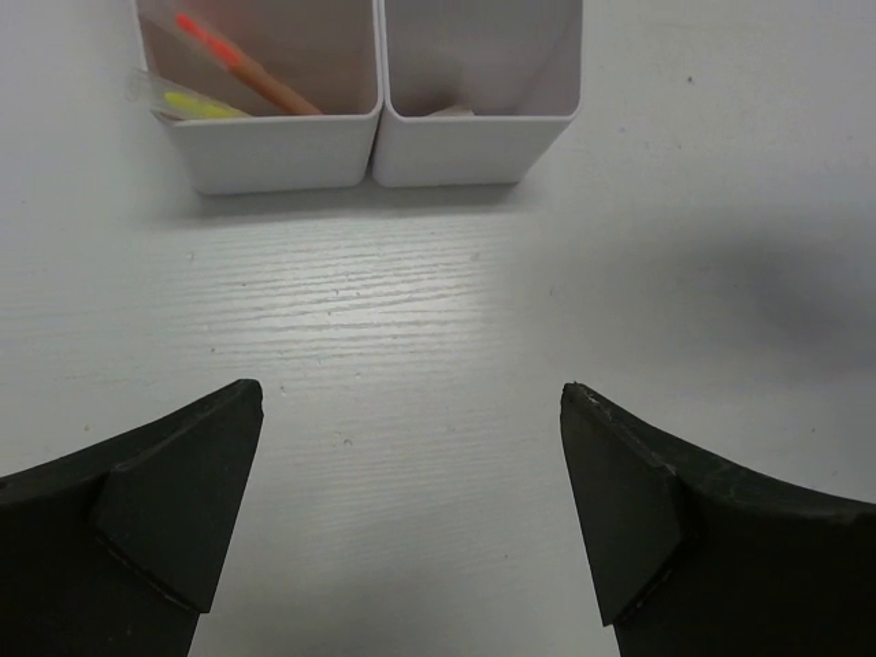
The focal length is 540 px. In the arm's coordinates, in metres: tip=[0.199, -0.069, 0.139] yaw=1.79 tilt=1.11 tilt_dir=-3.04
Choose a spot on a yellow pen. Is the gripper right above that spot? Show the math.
Yellow pen: at (169, 99)
Going straight down, the gripper lands at: (359, 419)
Gap right in the image ≈ -0.087 m
Gap up in the image ≈ 0.120 m
Image right, in the arm's axes = (cos(yaw), sin(yaw)) = (cos(1.79), sin(1.79)) = (-0.217, 0.976)
Image up, in the arm's axes = (-sin(yaw), cos(yaw)) = (-0.976, -0.217)
Move = gap right · image right + gap up · image up = -0.087 · (-0.217, 0.976) + 0.120 · (-0.976, -0.217) = (-0.098, -0.111) m
New position = tip + move = (0.199, -0.069) + (-0.098, -0.111) = (0.101, -0.180) m
Length of the move = √((-0.098)² + (-0.111)²) = 0.148 m
Lined up (within 0.02 m)? 0.148 ≥ 0.02, so no
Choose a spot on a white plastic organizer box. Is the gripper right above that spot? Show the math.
White plastic organizer box: at (500, 60)
Going straight down, the gripper lands at: (359, 419)
Gap right in the image ≈ 0.061 m
Gap up in the image ≈ 0.180 m
Image right, in the arm's axes = (cos(yaw), sin(yaw)) = (cos(1.79), sin(1.79)) = (-0.217, 0.976)
Image up, in the arm's axes = (-sin(yaw), cos(yaw)) = (-0.976, -0.217)
Move = gap right · image right + gap up · image up = 0.061 · (-0.217, 0.976) + 0.180 · (-0.976, -0.217) = (-0.189, 0.020) m
New position = tip + move = (0.199, -0.069) + (-0.189, 0.020) = (0.010, -0.049) m
Length of the move = √((-0.189)² + 0.020²) = 0.190 m
Lined up (within 0.02 m)? 0.190 ≥ 0.02, so no
